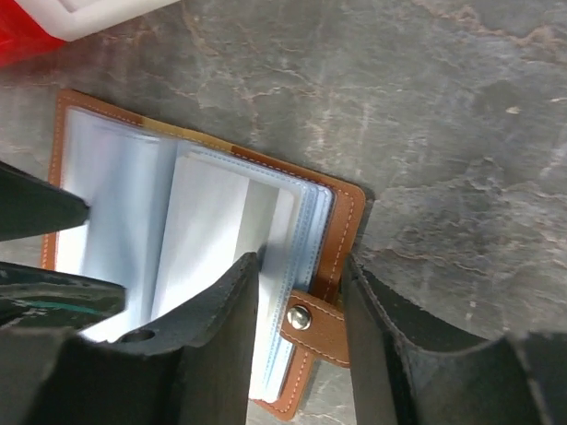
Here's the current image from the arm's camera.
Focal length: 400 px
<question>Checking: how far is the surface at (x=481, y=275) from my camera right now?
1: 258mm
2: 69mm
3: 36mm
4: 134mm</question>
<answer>4</answer>
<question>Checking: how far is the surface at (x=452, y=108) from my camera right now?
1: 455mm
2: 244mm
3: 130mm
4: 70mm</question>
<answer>3</answer>
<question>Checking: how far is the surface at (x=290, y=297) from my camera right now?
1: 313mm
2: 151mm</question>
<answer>2</answer>
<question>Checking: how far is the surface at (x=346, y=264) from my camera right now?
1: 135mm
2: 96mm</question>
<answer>1</answer>
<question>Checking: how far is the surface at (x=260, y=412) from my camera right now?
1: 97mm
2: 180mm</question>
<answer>2</answer>
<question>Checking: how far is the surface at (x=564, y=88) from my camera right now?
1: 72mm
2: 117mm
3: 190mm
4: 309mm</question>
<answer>2</answer>
